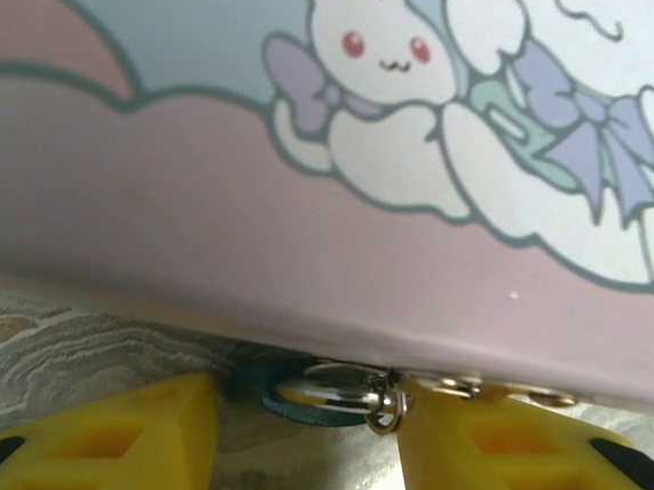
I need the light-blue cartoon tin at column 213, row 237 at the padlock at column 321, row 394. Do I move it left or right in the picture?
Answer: Right
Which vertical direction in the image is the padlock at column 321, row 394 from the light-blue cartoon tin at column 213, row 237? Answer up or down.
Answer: Down
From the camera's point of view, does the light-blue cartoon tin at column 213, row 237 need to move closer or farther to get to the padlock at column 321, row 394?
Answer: Farther
